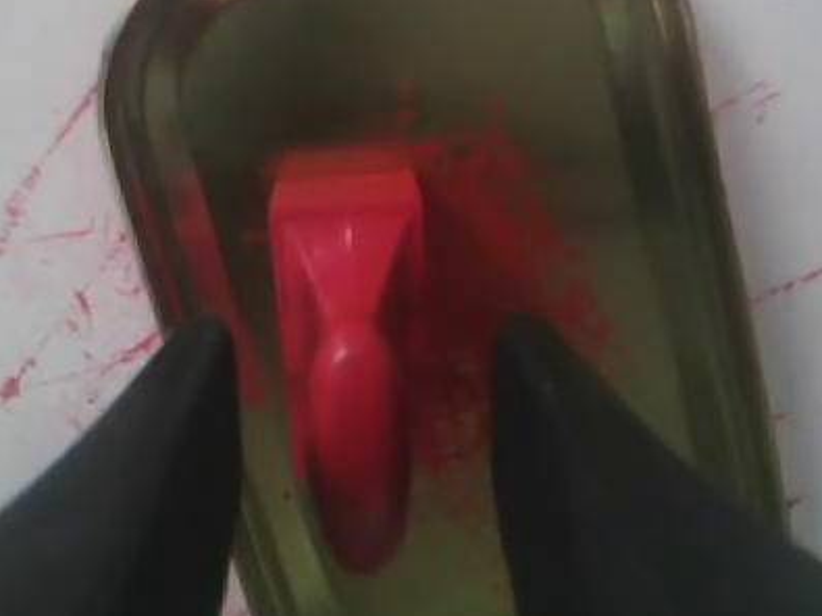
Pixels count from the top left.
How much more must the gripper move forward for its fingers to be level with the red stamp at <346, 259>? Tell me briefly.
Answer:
Around 0.2in forward.
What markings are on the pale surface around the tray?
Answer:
Red streaks and smudges
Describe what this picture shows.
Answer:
A blurry close-up looks down between two dark gripper fingers at a glossy red object in an olive-green tray, which sits on a pale surface with red marks.
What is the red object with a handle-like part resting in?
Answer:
The red object is resting in an olive-green tray with raised edges.
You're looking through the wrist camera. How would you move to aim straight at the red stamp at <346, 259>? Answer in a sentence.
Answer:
Slide 0.1in left and 0.9in up.
